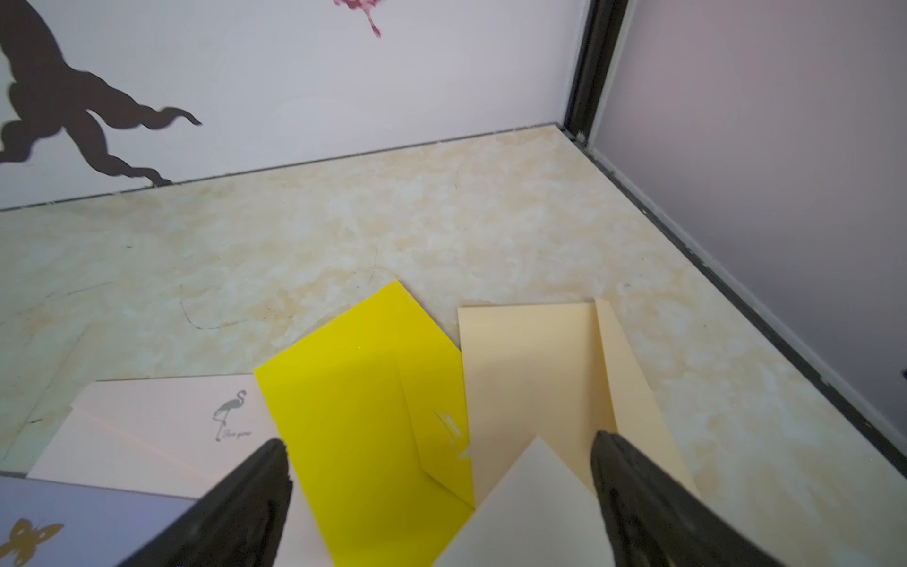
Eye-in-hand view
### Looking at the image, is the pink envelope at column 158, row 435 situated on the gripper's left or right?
left

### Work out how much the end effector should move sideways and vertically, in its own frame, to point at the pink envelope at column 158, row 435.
left 6.8 inches, down 3.1 inches

